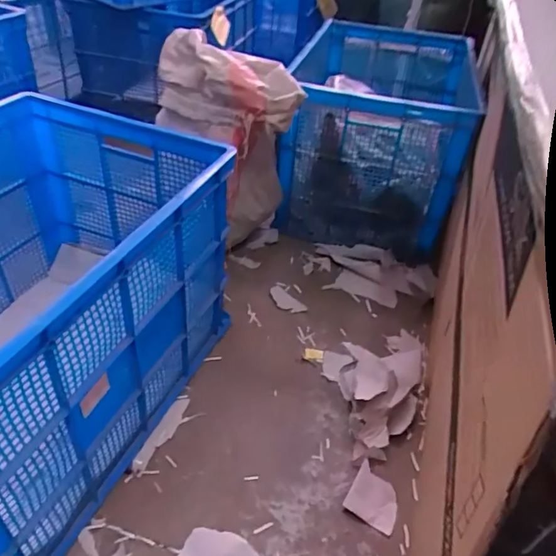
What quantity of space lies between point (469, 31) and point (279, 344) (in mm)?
1515

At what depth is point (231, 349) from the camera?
51.85 inches

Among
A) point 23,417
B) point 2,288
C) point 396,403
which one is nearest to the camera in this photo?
point 23,417

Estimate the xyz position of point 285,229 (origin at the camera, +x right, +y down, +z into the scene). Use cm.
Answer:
(2.4, -16.3, 167.7)

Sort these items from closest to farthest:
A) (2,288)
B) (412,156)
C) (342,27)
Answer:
(2,288)
(412,156)
(342,27)

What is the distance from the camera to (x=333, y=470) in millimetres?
1051

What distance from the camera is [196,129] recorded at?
1264mm

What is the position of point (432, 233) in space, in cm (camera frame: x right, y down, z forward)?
(48.0, -13.8, 156.1)

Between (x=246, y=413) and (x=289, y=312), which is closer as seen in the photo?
(x=246, y=413)

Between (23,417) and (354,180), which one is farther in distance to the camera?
(354,180)

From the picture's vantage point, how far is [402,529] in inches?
37.94

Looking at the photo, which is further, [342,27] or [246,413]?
[342,27]

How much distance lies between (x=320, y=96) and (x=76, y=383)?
3.235 ft

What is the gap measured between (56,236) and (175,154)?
533mm

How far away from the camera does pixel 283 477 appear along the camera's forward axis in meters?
1.04

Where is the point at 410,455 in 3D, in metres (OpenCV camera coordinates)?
(0.286, 0.382, 1.080)

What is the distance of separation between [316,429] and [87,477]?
492mm

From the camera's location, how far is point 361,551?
93.0 cm

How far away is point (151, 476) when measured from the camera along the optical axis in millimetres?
1014

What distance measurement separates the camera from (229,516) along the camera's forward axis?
37.82 inches

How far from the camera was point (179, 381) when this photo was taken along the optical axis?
1157 mm

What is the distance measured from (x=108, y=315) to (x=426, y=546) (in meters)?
0.71

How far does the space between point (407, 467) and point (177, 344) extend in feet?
1.83
